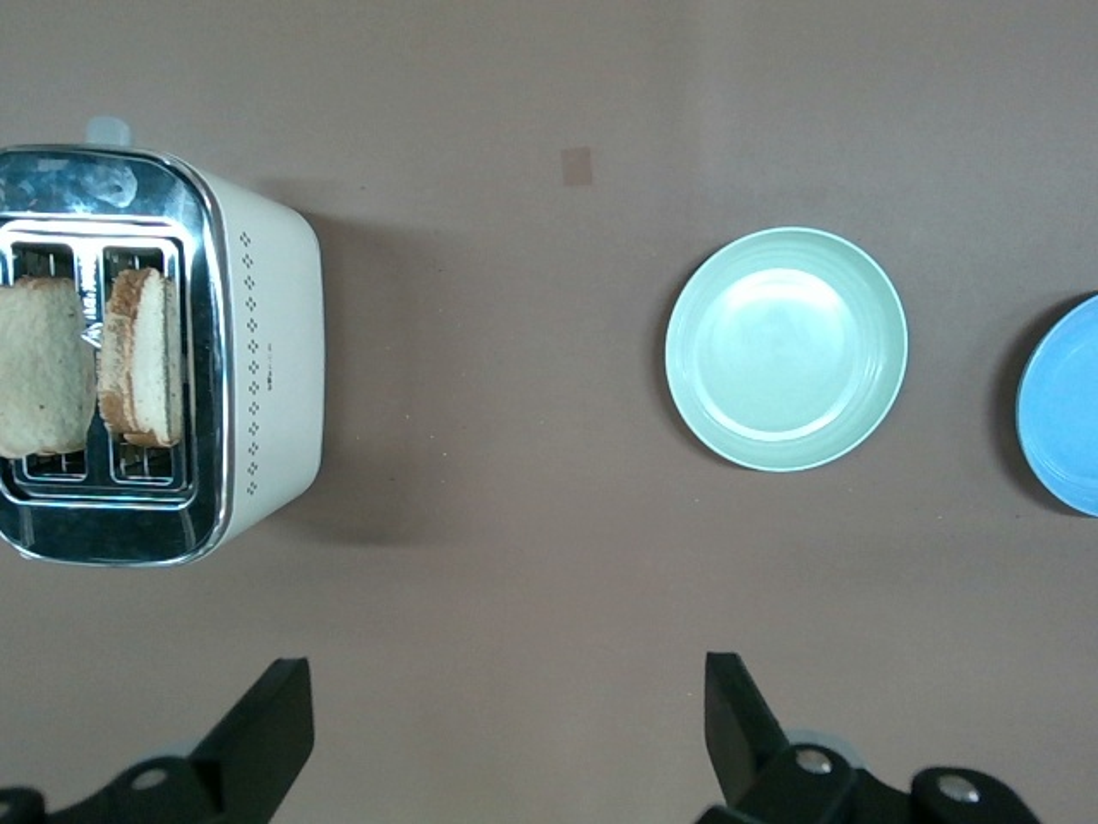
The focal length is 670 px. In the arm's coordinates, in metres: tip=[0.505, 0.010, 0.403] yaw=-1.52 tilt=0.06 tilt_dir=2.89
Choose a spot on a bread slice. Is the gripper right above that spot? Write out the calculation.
Bread slice: pixel (47, 364)
Going straight down, the gripper lands at: (551, 423)
Gap right in the picture ≈ -0.287 m
Gap up in the picture ≈ 0.068 m
Picture right, in the arm's axes = (cos(yaw), sin(yaw)) = (cos(-1.52), sin(-1.52)) = (0.051, -0.999)
Picture up, in the arm's axes = (-sin(yaw), cos(yaw)) = (0.999, 0.051)
Move = gap right × picture right + gap up × picture up = -0.287 × (0.051, -0.999) + 0.068 × (0.999, 0.051) = (0.053, 0.290) m
New position = tip + move = (0.505, 0.010) + (0.053, 0.290) = (0.558, 0.300) m
Length of the move = √(0.053² + 0.290²) = 0.295 m
Lined up (within 0.02 m)? 0.295 ≥ 0.02, so no
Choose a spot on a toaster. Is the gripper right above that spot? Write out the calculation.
Toaster: pixel (90, 210)
Going straight down, the gripper lands at: (551, 423)
Gap right in the picture ≈ -0.253 m
Gap up in the picture ≈ 0.153 m
Picture right, in the arm's axes = (cos(yaw), sin(yaw)) = (cos(-1.52), sin(-1.52)) = (0.051, -0.999)
Picture up, in the arm's axes = (-sin(yaw), cos(yaw)) = (0.999, 0.051)
Move = gap right × picture right + gap up × picture up = -0.253 × (0.051, -0.999) + 0.153 × (0.999, 0.051) = (0.140, 0.261) m
New position = tip + move = (0.505, 0.010) + (0.140, 0.261) = (0.645, 0.271) m
Length of the move = √(0.140² + 0.261²) = 0.296 m
Lined up (within 0.02 m)? 0.296 ≥ 0.02, so no
